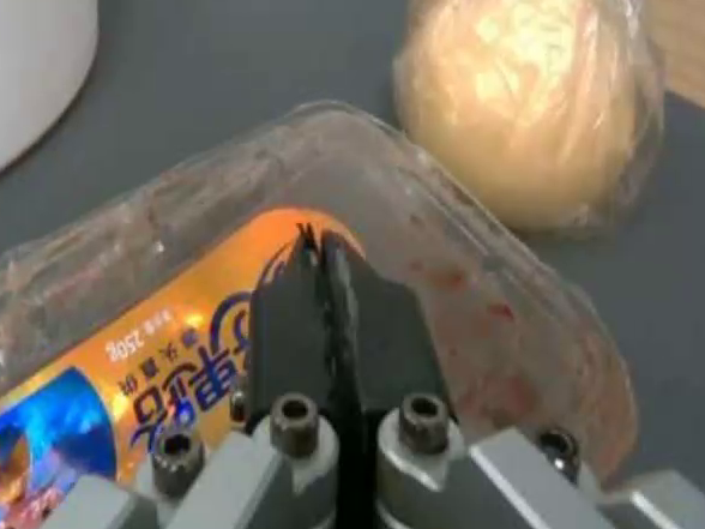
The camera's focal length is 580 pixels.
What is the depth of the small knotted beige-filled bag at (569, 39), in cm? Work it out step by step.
Actual size: about 7.9 cm
Endpoints: (408, 9), (660, 56)
Apparent size = sqrt((660 - 408)^2 + (56 - 9)^2) = 256 px
Distance from the camera = focal length * actual size / apparent size = 580 * 7.9 / 256 = 17.9 cm
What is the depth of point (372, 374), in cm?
10.3
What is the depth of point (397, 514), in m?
0.092
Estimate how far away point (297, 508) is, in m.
0.089
